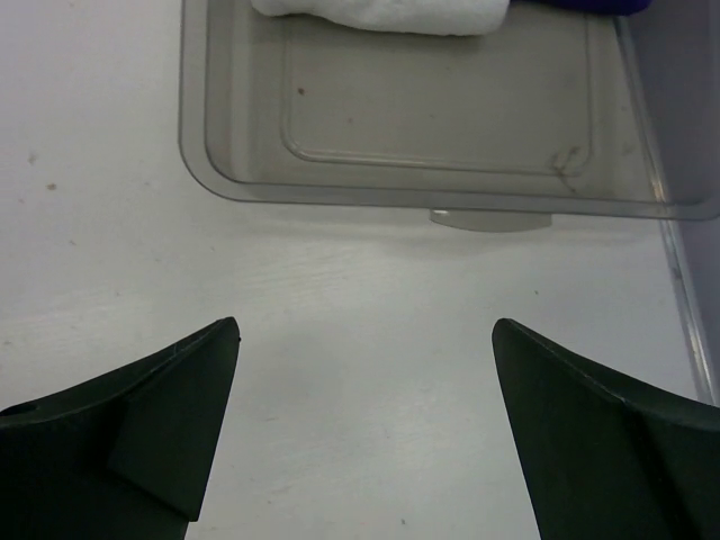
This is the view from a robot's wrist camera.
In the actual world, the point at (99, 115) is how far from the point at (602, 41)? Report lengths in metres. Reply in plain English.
The distance of the point at (99, 115) from the point at (602, 41) is about 0.475 metres.
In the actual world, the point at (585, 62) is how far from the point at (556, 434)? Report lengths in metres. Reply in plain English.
The distance of the point at (585, 62) from the point at (556, 434) is about 0.451 metres.
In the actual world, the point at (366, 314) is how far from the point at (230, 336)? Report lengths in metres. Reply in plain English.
The distance of the point at (366, 314) from the point at (230, 336) is about 0.244 metres.
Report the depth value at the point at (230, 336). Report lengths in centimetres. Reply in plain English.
The camera is separated from the point at (230, 336) by 14.2 centimetres.
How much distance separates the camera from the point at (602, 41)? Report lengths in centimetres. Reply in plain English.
The z-distance from the camera to the point at (602, 41) is 44.0 centimetres.
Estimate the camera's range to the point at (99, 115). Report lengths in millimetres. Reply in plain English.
From the lens, the point at (99, 115) is about 360 millimetres away.
